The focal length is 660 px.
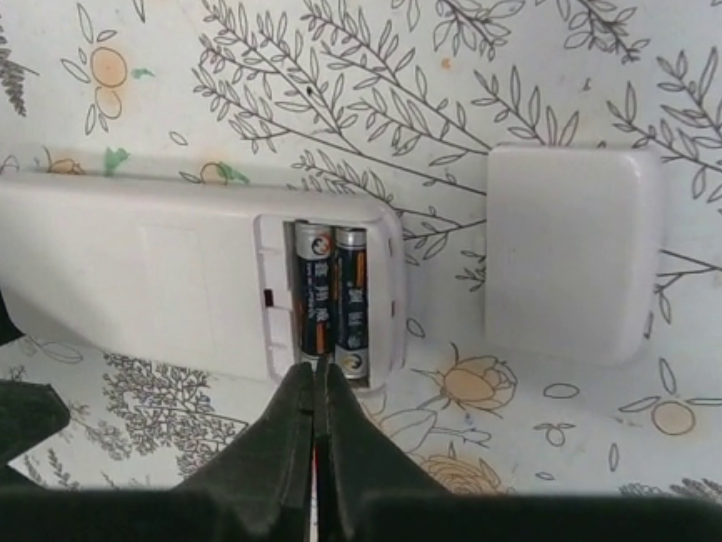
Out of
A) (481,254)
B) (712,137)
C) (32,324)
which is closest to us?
(712,137)

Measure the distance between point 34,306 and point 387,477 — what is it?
0.16 metres

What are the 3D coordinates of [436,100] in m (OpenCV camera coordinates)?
(0.017, -0.038, 0.150)

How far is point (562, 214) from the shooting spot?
0.15 metres

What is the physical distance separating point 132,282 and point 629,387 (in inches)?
5.26

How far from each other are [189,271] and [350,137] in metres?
0.06

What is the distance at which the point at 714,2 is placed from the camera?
0.406 feet

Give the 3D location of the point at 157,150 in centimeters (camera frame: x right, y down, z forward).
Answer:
(-5.8, -3.4, 18.5)

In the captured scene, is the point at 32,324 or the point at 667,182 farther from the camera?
the point at 32,324

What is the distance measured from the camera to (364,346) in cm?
16.9

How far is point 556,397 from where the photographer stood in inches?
6.54

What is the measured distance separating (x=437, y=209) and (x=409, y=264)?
0.02 meters

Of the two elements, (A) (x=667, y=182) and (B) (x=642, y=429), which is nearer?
(A) (x=667, y=182)

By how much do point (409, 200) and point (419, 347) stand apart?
4.1 cm

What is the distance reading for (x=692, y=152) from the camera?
134 mm

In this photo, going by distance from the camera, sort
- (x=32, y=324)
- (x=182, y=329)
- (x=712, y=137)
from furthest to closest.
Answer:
(x=32, y=324)
(x=182, y=329)
(x=712, y=137)

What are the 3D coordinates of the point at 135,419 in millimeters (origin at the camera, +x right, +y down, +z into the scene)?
(-83, 55, 236)

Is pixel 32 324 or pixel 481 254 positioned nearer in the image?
pixel 481 254

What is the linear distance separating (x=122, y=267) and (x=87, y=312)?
0.96 inches

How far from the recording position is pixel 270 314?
0.17 meters

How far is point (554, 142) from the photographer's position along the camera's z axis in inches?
5.66

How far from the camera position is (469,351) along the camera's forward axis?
0.560 feet

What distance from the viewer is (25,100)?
19.8 cm
